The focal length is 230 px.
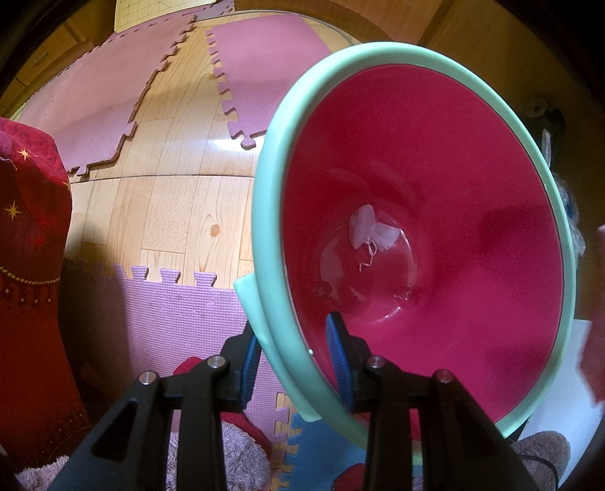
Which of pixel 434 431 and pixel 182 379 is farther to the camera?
pixel 182 379

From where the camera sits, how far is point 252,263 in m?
0.333

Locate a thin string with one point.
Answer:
(372, 250)

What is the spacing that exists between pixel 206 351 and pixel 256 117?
1.285 ft

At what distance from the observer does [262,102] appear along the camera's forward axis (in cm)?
34.7

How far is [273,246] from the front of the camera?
0.253 ft

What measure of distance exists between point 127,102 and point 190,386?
57.2 cm

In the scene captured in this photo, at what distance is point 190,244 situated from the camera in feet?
1.079

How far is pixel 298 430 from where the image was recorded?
319mm

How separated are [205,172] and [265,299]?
12.94 inches

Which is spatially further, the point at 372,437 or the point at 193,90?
the point at 193,90

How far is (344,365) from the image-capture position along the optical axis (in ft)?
0.260

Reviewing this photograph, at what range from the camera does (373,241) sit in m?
0.322

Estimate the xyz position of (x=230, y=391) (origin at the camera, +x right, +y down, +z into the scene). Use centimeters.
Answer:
(-2.1, 4.6, 6.7)

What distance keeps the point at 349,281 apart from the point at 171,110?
0.453 m

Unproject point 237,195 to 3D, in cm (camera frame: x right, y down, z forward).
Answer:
(-8.6, -9.4, 33.8)

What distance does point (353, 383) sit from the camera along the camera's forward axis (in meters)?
0.069

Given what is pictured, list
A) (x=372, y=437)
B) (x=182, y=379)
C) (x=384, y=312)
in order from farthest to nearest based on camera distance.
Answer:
(x=384, y=312)
(x=182, y=379)
(x=372, y=437)
